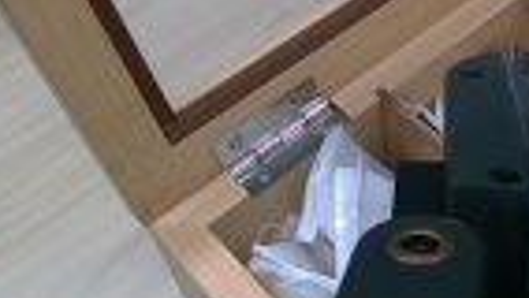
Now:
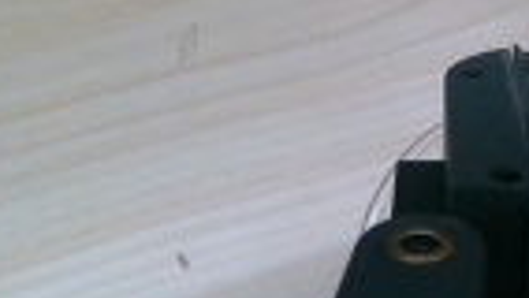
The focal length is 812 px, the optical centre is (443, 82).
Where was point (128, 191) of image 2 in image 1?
out of view
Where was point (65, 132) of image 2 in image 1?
out of view
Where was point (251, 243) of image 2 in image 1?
out of view
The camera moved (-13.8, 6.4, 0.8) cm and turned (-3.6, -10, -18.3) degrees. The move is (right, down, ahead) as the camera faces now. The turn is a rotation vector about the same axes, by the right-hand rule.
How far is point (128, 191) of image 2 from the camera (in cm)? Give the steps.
Same point in image 1: out of view, so can't triangulate
Depth ~ 24.6 cm
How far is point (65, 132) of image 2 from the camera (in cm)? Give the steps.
Same point in image 1: out of view, so can't triangulate
Depth ~ 25.8 cm
